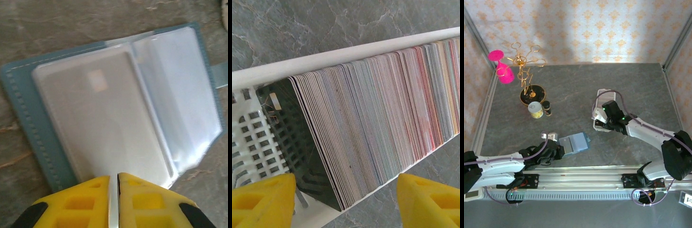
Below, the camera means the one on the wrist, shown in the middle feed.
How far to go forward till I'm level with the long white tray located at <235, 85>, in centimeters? 2.1
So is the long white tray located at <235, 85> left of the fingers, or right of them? left
